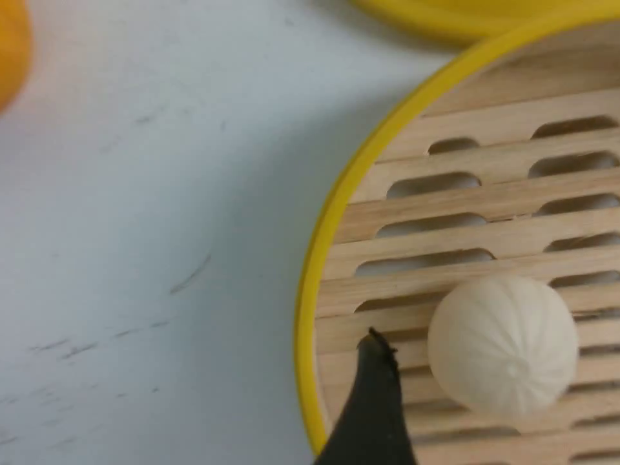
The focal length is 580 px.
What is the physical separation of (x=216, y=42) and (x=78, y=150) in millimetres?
77

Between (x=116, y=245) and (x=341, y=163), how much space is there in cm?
10.6

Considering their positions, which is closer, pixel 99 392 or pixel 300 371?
pixel 300 371

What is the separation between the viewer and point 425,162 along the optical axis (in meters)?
0.218

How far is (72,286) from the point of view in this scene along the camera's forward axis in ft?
0.866

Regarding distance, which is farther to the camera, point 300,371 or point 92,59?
point 92,59

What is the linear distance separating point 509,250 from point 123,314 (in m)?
0.167

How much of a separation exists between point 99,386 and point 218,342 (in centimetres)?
5.8

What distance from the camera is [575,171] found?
0.707ft

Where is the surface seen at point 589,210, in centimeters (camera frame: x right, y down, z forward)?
(10.3, -0.8, 21.6)

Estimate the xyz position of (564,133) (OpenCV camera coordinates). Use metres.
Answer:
(0.094, -0.037, 0.216)

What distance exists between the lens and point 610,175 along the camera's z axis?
214mm

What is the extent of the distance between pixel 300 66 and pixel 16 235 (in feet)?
0.484

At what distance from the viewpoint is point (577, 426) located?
0.734ft

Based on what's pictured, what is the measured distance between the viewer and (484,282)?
0.194 m

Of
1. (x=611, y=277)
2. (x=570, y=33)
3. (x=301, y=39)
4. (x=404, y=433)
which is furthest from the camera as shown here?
(x=301, y=39)

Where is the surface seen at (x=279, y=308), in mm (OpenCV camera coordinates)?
(-13, 33, 256)

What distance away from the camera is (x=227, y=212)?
25.7 cm

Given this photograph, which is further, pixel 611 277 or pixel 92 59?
pixel 92 59

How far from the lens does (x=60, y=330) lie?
0.265 m

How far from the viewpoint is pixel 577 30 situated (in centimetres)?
18.6

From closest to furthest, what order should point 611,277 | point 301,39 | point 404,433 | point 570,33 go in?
point 404,433 → point 570,33 → point 611,277 → point 301,39

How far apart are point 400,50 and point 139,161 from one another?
123 millimetres
